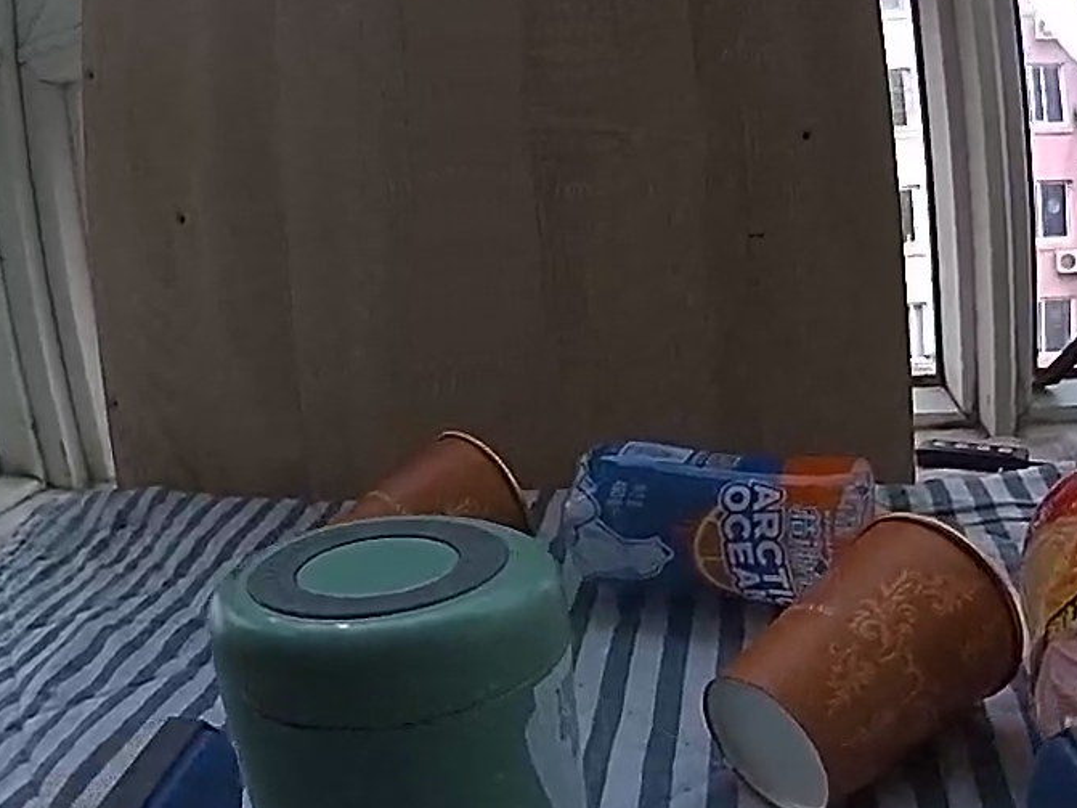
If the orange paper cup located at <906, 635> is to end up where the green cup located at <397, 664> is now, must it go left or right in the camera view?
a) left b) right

a

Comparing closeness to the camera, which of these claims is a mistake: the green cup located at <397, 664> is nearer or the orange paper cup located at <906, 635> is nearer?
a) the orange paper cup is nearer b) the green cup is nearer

a

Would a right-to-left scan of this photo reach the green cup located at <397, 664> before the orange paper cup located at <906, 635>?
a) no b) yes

a

